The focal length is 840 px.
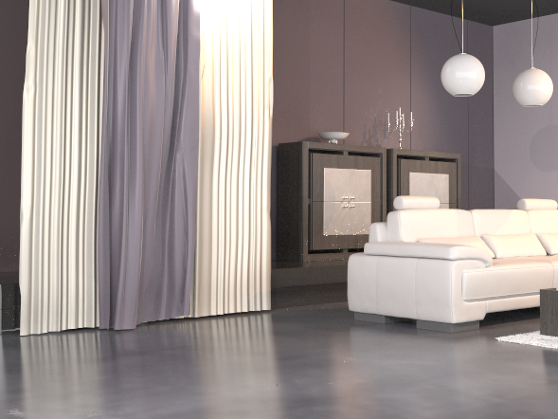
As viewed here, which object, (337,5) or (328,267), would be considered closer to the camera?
(328,267)

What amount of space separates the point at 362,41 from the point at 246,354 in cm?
491

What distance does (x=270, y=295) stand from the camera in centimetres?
629

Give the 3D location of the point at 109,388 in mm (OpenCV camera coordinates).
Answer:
(-702, 740, 3588)

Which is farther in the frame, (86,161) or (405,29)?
(405,29)

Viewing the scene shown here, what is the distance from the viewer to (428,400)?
3288mm

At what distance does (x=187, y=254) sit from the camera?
5624 mm

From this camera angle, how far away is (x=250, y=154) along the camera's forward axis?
20.2ft

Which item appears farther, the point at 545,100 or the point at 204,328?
the point at 545,100

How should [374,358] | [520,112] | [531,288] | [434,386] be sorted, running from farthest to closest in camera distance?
[520,112] > [531,288] > [374,358] > [434,386]

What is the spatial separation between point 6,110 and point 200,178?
1565 mm

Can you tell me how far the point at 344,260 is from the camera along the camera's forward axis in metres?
7.74

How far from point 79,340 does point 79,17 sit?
1997 mm

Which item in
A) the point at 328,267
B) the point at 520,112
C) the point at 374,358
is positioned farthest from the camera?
the point at 520,112

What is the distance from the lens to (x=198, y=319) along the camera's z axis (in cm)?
583

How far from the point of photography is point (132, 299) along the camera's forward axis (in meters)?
5.34

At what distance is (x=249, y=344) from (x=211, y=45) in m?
2.29

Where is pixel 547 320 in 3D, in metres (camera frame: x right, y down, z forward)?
(1.58, 0.66, 4.89)

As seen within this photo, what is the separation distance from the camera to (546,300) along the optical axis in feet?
16.1

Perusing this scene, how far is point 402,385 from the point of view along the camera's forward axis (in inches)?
141

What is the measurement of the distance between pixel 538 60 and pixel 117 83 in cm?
579

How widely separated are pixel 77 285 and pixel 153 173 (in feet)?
2.78

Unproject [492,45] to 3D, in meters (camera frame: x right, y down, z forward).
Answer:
(2.57, -1.97, 9.92)
